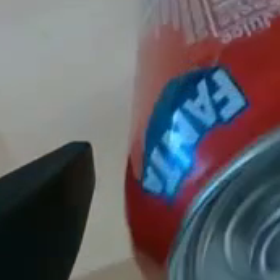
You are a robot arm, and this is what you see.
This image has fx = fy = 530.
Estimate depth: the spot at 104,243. about 24.1cm
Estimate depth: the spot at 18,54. about 20.0cm
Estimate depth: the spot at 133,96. about 20.6cm
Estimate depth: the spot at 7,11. about 19.2cm
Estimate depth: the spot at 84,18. about 19.2cm
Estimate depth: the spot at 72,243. about 10.3cm
